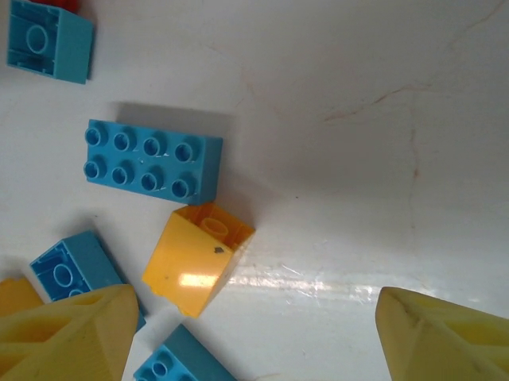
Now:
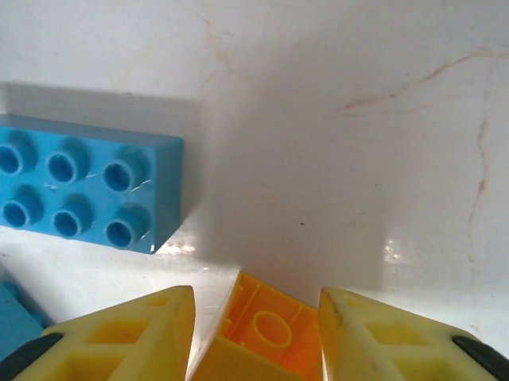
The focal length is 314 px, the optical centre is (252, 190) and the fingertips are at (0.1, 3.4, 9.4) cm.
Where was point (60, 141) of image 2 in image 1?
[151, 132]
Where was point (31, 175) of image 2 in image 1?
[131, 152]
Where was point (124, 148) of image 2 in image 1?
[188, 137]
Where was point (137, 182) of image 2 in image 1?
[194, 157]
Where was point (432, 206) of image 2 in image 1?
[383, 187]
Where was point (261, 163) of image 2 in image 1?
[271, 155]
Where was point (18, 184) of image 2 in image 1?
[122, 159]
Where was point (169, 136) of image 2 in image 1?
[214, 136]
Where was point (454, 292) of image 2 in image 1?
[403, 250]
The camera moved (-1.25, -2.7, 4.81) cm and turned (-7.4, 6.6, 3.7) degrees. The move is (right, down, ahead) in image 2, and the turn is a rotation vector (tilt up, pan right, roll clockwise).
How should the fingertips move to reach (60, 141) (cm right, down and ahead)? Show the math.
In image 1: (151, 132)
Lens distortion: small
Corrected for the turn = (151, 132) rotated by (7.4, -6.6, -3.7) degrees = (100, 93)
Shift in y = 93 - 141 = -48 px
Pixels from centre = 93 - 190 = -97 px
Depth = (focal length * move down - pixels from centre * move ahead) / shift = (314 * (-2.7) - (-97) * 4.81) / (-48) = (-847.8 - (-466.57)) / (-48) = -381.23 / (-48) = 7.9 cm
Right of the camera = (x - centre x) * depth / focal length = (60 - 252) * 7.9 / 314 = -4.8 cm
Down from the camera = (y - centre y) * depth / focal length = (141 - 190) * 7.9 / 314 = -1.2 cm
From the fingertips = (right, down, depth) - fingertips = (-4.8, -1.2, 7.9) - (0.1, 3.4, 9.4) = (-4.9, -4.6, -1.5) cm
Would closing now pinch that exact spot? no
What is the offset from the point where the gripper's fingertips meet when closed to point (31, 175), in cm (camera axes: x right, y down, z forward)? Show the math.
In image 1: (131, 152)
Lens distortion: small
Corrected for the turn = (131, 152) rotated by (7.4, -6.6, -3.7) degrees = (80, 117)
Shift in y = 117 - 175 = -58 px
Pixels from centre = 117 - 190 = -73 px
Depth = (focal length * move down - pixels from centre * move ahead) / shift = (314 * (-2.7) - (-73) * 4.81) / (-58) = (-847.8 - (-351.13)) / (-58) = -496.67 / (-58) = 8.6 cm
Right of the camera = (x - centre x) * depth / focal length = (31 - 252) * 8.6 / 314 = -6.1 cm
Down from the camera = (y - centre y) * depth / focal length = (175 - 190) * 8.6 / 314 = -0.4 cm
From the fingertips = (right, down, depth) - fingertips = (-6.1, -0.4, 8.6) - (0.1, 3.4, 9.4) = (-6.2, -3.8, -0.8) cm
Would closing now pinch that exact spot? no
